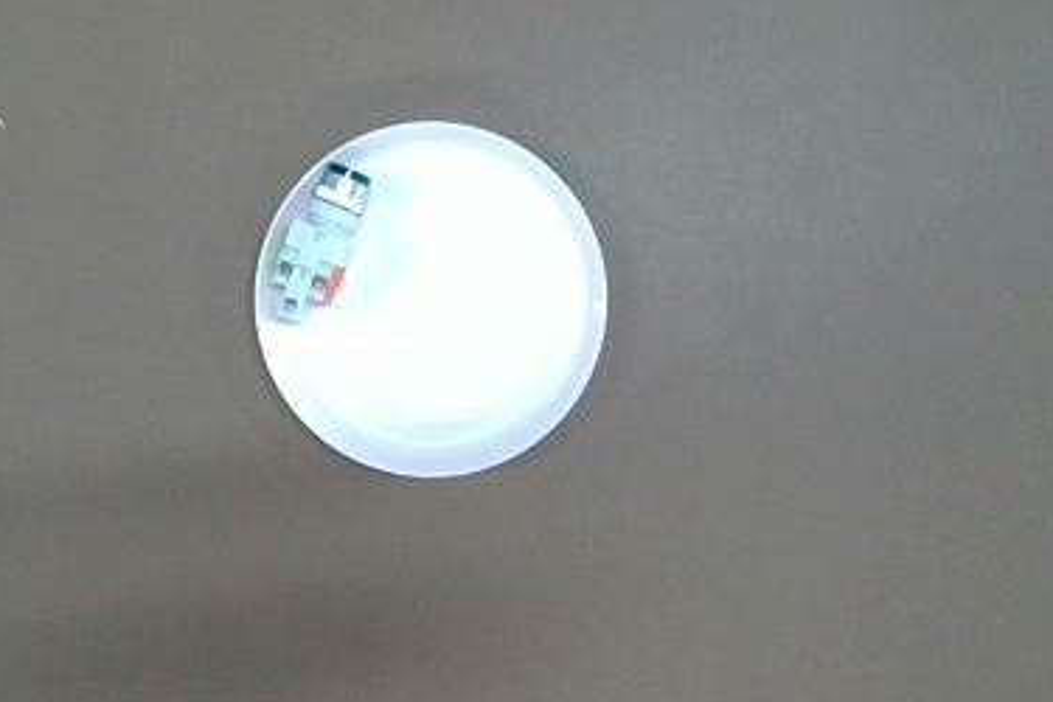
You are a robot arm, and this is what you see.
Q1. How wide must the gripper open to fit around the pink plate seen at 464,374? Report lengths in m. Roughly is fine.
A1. Roughly 0.19 meters.

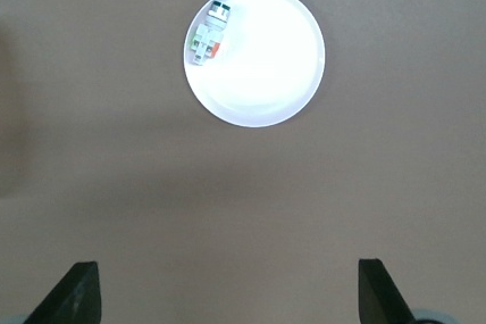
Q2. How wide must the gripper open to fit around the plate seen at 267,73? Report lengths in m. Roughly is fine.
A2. Roughly 0.18 meters.

